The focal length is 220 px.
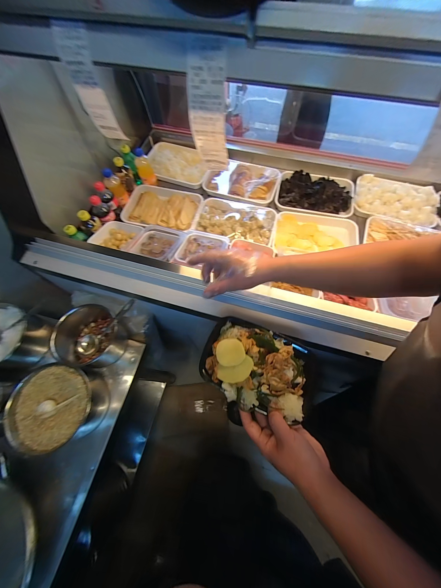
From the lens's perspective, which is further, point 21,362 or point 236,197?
point 236,197

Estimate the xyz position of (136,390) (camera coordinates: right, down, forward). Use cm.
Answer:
(-49.1, 56.5, 129.8)

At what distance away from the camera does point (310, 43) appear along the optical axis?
26.7cm

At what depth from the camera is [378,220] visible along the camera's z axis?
852 millimetres

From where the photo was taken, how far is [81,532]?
83.4 centimetres

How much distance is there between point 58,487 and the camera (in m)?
0.550

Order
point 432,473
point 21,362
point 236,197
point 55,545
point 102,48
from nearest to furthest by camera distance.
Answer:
point 432,473
point 102,48
point 55,545
point 21,362
point 236,197

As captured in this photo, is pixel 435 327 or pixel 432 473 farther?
pixel 435 327

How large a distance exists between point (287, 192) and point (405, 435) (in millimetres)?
856

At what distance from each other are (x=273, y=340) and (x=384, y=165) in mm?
1003

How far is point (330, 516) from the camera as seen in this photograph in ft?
0.956

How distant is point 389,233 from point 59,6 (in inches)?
39.97

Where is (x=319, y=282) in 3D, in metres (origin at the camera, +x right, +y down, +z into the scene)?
(0.188, -0.021, 0.423)

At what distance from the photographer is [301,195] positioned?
89.9 centimetres

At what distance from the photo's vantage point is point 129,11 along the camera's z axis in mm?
289

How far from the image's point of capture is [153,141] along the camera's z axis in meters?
1.082

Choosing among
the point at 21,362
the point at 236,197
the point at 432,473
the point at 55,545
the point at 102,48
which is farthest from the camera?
the point at 236,197

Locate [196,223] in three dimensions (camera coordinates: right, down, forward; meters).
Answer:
(-0.093, -0.271, 0.855)

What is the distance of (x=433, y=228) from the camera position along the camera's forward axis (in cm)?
82.6

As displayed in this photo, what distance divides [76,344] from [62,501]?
1.213ft

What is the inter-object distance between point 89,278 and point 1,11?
18.31 inches

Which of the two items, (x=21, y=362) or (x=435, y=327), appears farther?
(x=21, y=362)

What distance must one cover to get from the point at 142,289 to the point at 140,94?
0.947 metres
